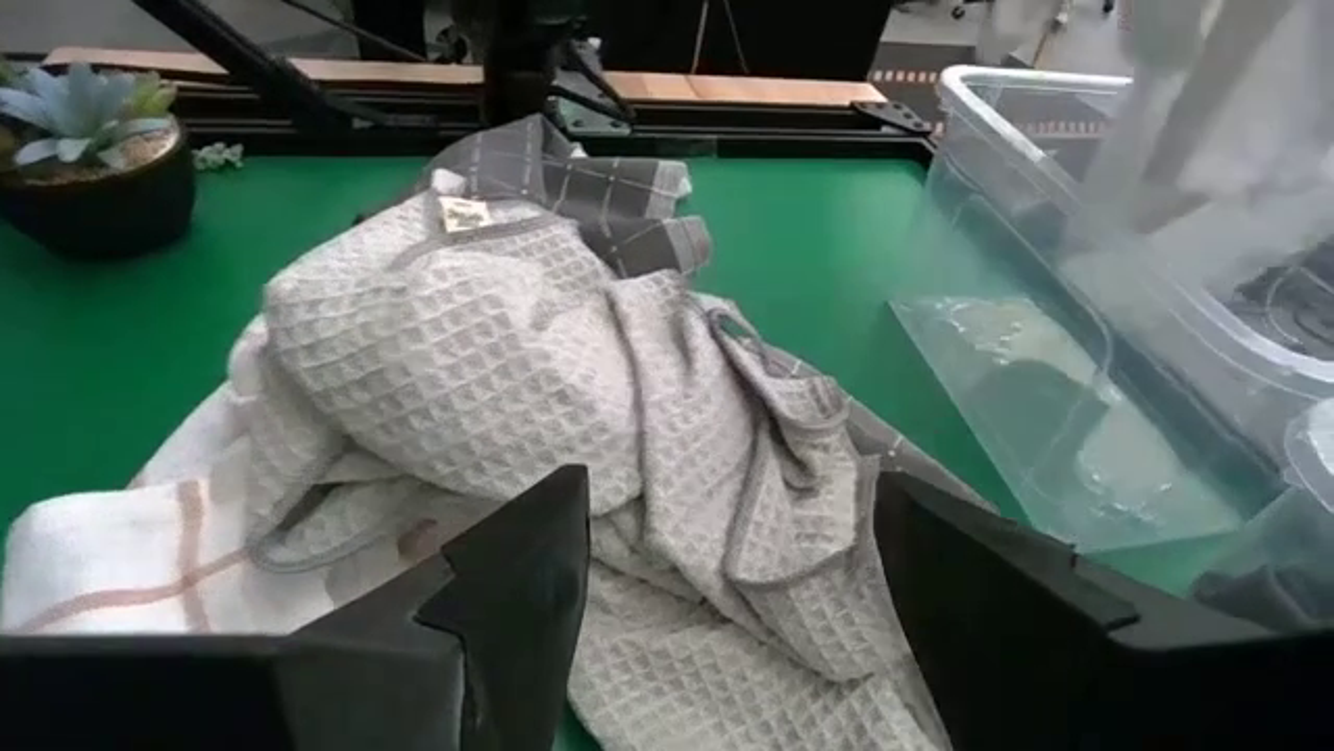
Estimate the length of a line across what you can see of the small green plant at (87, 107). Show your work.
True size ~ 4.7 cm
Edges: (87, 65), (87, 161)
Apparent size = 161 - 65 = 96 px
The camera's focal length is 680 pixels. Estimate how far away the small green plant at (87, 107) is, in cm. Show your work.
Distance = focal length * true size / apparent size = 680 * 4.7 / 96 = 33.3 cm
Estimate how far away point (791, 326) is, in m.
0.43
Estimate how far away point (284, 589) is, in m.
0.24
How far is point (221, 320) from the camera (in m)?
0.36
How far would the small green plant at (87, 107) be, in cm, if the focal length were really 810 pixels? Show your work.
Distance = focal length * true size / apparent size = 810 * 4.7 / 96 = 39.7 cm
